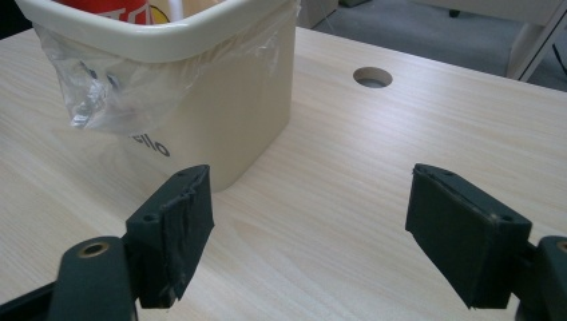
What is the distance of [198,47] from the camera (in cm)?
15.4

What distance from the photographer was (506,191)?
254mm

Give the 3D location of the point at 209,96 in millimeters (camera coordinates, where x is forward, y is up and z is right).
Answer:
(185, 40, -47)

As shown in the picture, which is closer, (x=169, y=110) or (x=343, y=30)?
(x=169, y=110)

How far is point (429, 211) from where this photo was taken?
0.084 meters

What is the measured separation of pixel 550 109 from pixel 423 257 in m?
0.263

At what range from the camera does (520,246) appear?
0.208ft

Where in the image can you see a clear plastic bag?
[100,100]

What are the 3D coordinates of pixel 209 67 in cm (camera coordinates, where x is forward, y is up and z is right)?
(16.9, 5.4, -4.3)

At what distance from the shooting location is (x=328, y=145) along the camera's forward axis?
293mm

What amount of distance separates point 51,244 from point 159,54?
7.40 inches

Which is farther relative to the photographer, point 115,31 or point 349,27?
point 349,27

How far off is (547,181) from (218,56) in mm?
302

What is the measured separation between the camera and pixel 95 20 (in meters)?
0.153

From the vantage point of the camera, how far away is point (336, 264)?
0.702ft

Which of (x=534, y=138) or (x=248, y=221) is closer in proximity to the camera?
(x=248, y=221)

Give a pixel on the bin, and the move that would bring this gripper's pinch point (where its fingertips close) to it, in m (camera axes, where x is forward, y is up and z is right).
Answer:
(221,114), offset (0.092, 0.039, -0.052)

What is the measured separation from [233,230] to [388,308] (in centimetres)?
12.5

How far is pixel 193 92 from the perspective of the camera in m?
0.174
